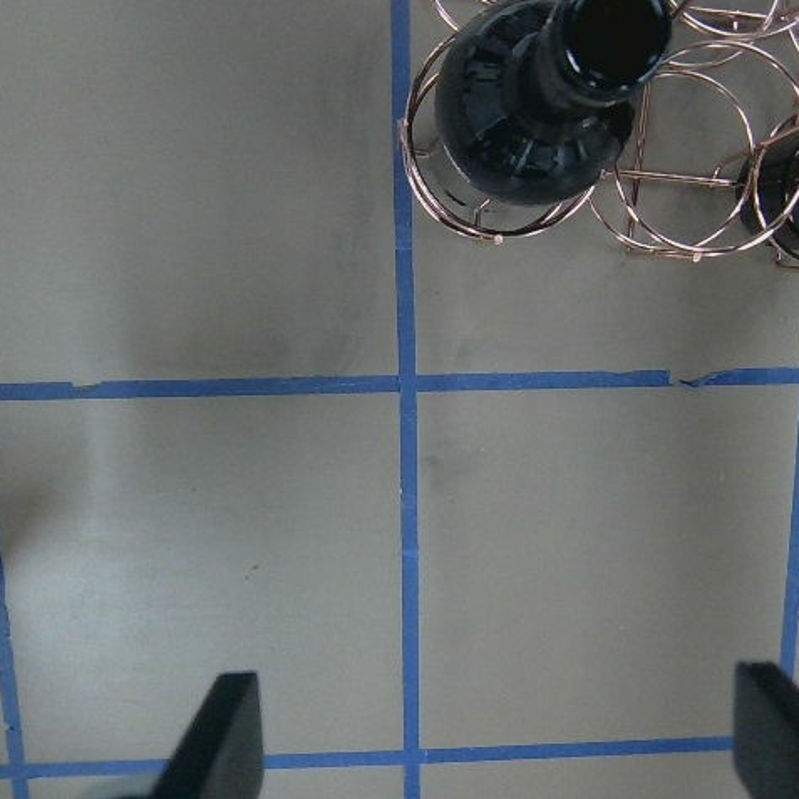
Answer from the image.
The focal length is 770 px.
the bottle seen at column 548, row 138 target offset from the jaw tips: Right by 1.0 in, then up by 5.3 in, then forward by 4.2 in
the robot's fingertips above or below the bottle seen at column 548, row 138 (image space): Below
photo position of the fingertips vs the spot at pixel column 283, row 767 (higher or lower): Higher
